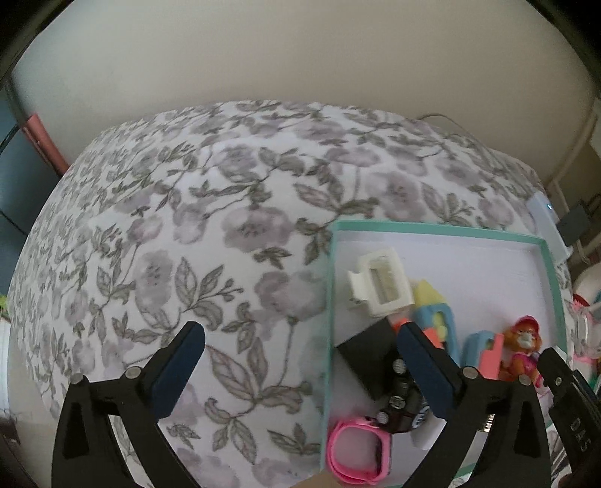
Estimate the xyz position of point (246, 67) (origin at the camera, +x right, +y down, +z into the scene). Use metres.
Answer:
(-0.105, -0.378, 0.333)

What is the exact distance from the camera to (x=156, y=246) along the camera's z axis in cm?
23.8

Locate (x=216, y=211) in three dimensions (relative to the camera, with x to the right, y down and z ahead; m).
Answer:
(-0.096, -0.053, 0.251)

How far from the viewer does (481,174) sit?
0.254 m

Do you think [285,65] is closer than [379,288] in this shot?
No

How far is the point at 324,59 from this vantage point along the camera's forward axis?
0.295 metres

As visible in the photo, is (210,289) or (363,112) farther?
(363,112)

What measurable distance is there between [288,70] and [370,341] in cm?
45.5

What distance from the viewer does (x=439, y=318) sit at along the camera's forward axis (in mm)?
160

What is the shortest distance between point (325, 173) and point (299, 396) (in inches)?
9.19

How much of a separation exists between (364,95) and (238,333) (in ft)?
1.415

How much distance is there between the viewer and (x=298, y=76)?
33.4cm

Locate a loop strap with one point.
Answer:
(357, 454)

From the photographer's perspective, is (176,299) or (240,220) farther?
(240,220)

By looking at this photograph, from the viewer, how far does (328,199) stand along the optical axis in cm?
24.5

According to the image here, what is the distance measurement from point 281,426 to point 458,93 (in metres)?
0.536

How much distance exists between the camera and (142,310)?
204 mm

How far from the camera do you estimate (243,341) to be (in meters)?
0.186
